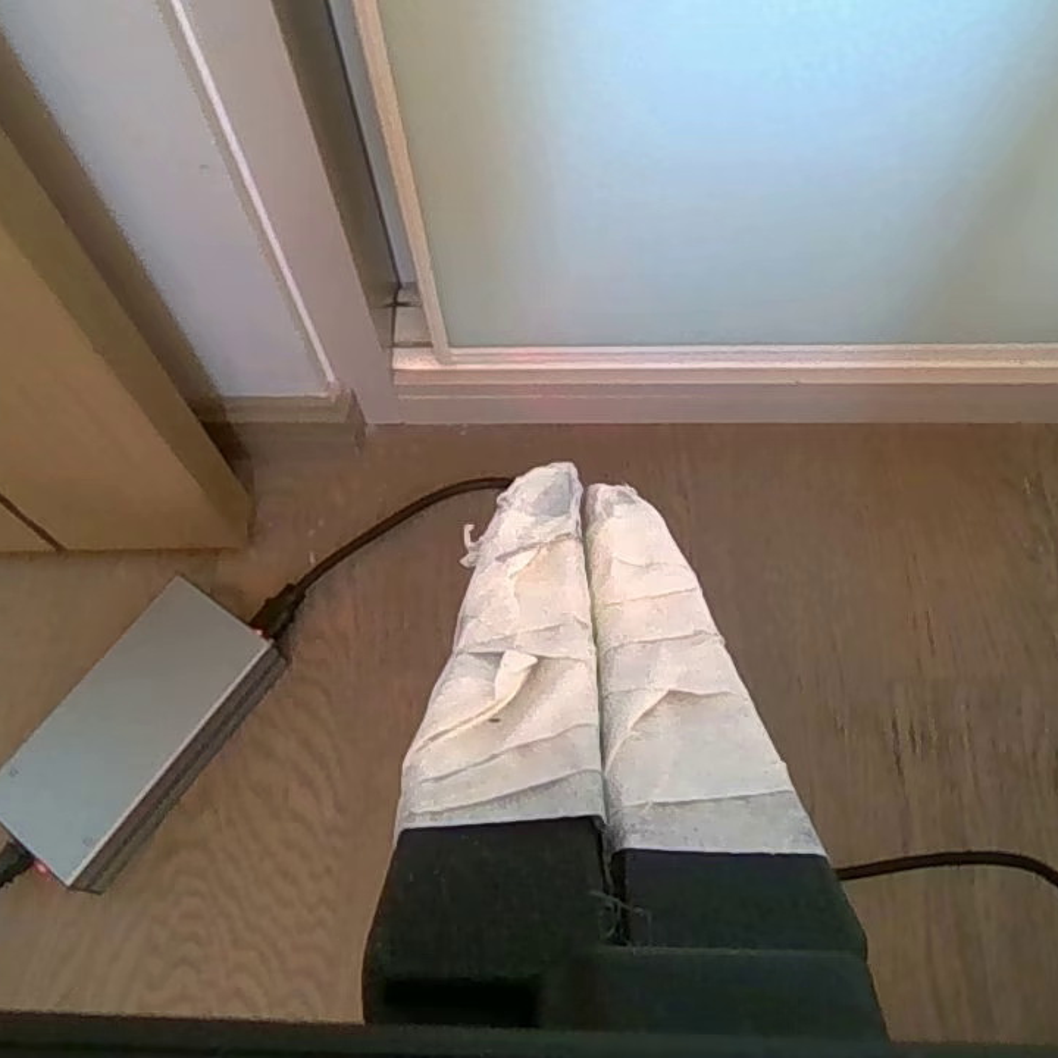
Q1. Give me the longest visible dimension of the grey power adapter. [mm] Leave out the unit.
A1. 207

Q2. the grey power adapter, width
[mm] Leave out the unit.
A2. 107

